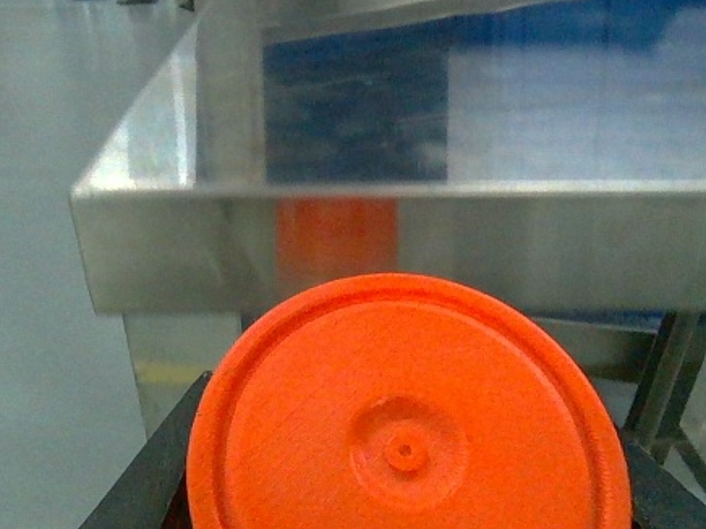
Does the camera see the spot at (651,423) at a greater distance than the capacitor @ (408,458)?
Yes.
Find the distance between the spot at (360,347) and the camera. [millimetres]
70 mm.
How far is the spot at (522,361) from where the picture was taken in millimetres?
70 mm.
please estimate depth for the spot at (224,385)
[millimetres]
69 mm.
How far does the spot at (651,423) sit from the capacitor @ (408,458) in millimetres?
1066 mm.
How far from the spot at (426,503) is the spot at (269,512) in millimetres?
16 mm.
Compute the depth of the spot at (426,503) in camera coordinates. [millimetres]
66 mm.
